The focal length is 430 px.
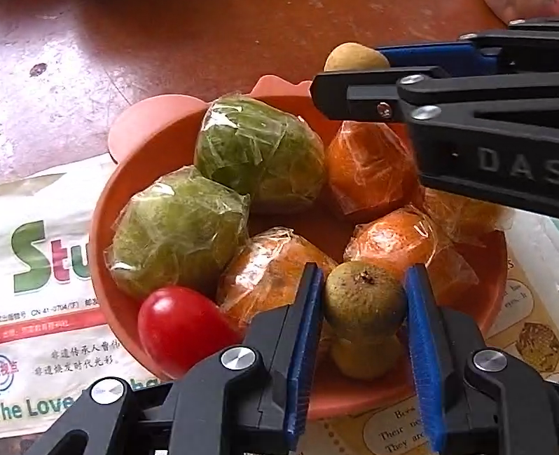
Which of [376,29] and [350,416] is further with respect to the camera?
[376,29]

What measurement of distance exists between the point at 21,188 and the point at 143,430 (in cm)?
14.9

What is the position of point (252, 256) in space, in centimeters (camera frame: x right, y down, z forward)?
(-0.9, 0.9, 14.0)

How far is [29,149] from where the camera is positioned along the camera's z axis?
198 millimetres

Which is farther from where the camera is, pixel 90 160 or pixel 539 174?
pixel 90 160

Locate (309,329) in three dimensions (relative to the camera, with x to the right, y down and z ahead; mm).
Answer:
(6, 24, 98)

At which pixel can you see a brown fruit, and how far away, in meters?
(364,293), 0.112 meters

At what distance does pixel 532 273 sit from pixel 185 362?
158 mm

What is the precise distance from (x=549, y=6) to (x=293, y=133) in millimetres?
239

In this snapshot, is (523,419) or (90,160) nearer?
(523,419)

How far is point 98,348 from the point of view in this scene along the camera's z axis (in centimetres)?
15.0

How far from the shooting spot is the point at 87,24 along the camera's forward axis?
0.26 meters

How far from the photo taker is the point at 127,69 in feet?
0.76

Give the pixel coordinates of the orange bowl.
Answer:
(108, 216)

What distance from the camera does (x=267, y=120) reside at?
0.16 metres

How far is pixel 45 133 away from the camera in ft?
0.67

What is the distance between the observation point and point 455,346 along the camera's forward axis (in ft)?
0.28

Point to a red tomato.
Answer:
[181,328]

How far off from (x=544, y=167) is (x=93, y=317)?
0.515 feet

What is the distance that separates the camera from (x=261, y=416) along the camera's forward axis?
0.08m
